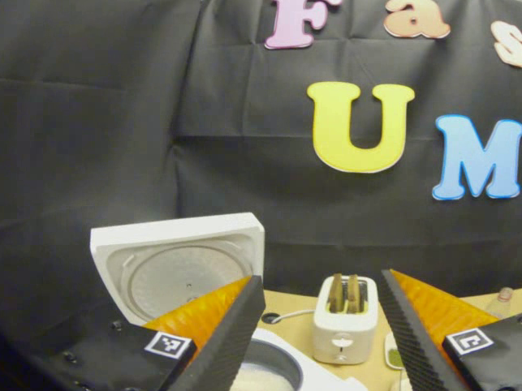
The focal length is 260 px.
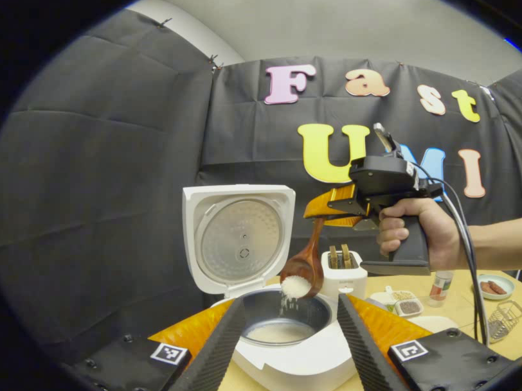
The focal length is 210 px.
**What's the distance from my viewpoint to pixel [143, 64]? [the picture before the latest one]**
747 mm

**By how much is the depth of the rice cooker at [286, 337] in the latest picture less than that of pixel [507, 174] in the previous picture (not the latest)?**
187 mm

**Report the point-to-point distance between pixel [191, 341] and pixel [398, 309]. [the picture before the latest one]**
90 mm

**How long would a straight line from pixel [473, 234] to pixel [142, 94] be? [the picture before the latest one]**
1285 mm

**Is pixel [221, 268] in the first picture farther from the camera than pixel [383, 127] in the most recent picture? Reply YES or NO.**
NO

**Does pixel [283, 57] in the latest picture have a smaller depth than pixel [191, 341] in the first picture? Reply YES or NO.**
NO

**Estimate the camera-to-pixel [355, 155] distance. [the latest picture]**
888 mm

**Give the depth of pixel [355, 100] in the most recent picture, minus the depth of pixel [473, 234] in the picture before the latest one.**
226 mm

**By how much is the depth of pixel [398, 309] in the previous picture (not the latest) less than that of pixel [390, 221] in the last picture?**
101 mm

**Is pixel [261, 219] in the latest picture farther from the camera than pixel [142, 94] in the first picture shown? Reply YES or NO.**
NO

